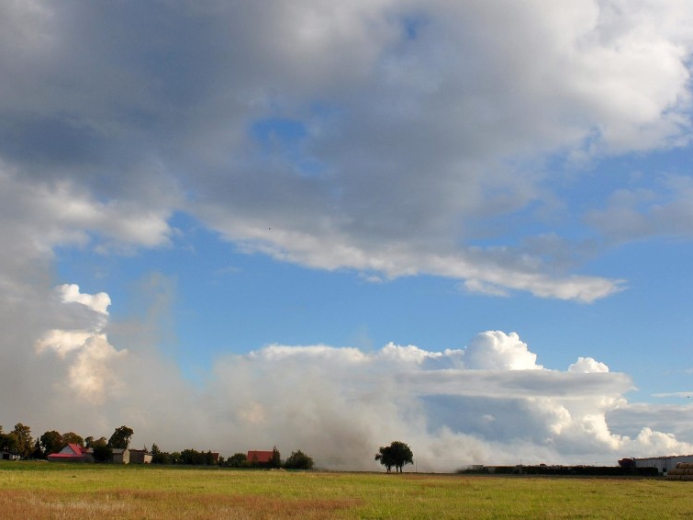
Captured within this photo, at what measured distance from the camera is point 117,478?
73888 millimetres

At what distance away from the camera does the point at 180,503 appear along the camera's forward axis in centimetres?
3895

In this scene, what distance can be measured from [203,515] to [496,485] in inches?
1734

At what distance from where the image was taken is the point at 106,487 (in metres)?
55.3

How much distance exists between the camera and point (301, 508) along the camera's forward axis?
1441 inches

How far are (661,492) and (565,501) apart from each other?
16.0 m

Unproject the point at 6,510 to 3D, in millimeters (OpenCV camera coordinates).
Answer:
(-17952, 13215, 32047)

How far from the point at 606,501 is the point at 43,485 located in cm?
4880

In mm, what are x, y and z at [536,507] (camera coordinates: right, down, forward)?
(11955, 15577, 38880)

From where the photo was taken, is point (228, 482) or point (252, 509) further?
point (228, 482)

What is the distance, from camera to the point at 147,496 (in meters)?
44.2

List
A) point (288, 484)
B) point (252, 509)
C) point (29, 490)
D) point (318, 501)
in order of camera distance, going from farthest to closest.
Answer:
point (288, 484) → point (29, 490) → point (318, 501) → point (252, 509)

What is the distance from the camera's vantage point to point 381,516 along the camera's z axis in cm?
3364

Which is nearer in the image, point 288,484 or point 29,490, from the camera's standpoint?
point 29,490

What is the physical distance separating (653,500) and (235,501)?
30216 millimetres

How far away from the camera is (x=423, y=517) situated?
108 feet

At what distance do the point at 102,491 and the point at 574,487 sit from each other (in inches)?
1808

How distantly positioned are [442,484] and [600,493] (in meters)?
20.4

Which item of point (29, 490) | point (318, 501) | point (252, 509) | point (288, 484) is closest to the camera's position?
point (252, 509)

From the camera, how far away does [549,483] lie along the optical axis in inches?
2904

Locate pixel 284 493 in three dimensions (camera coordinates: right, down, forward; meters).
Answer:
(-5.16, 19.24, 50.44)

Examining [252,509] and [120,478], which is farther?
[120,478]

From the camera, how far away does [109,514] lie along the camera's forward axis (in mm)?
31553
